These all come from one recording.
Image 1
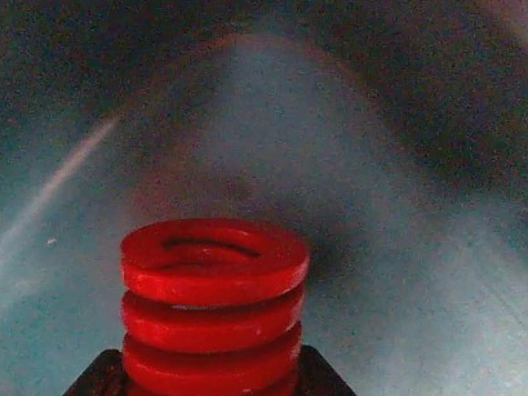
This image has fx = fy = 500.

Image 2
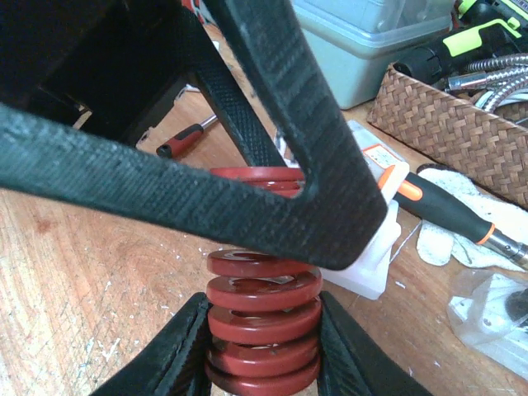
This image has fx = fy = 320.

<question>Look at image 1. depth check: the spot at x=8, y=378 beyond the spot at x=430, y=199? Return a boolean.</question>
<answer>True</answer>
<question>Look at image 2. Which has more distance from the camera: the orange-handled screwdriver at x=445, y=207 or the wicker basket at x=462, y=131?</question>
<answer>The wicker basket.</answer>
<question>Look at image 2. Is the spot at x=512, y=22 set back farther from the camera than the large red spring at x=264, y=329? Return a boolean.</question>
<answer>True</answer>
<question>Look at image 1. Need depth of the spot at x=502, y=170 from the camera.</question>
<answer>Around 9.6cm.</answer>
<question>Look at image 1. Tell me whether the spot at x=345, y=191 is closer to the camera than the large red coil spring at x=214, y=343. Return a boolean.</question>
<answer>False</answer>
